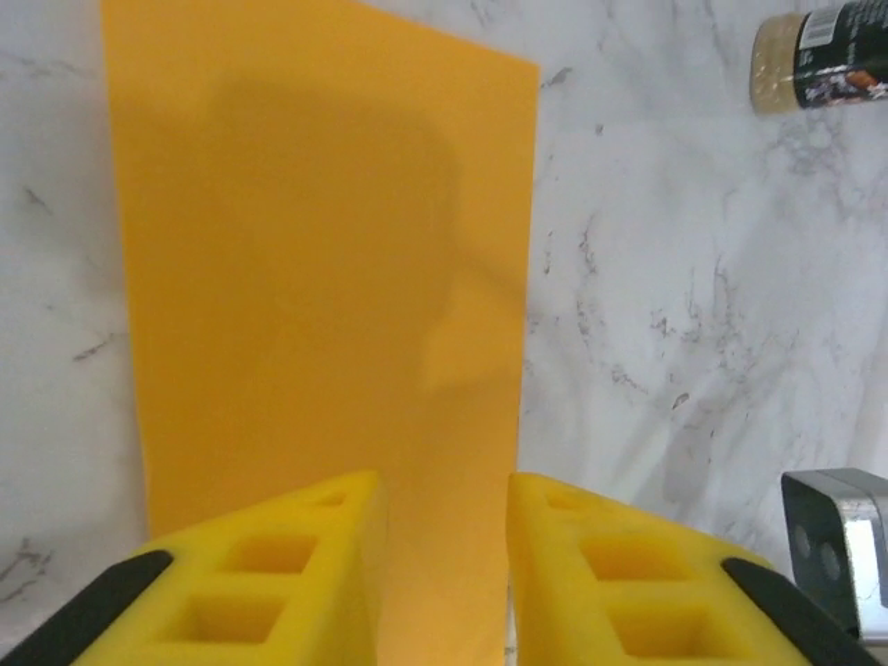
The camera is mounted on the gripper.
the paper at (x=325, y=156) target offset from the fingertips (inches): 0.9 left, 2.0 up and 1.4 forward
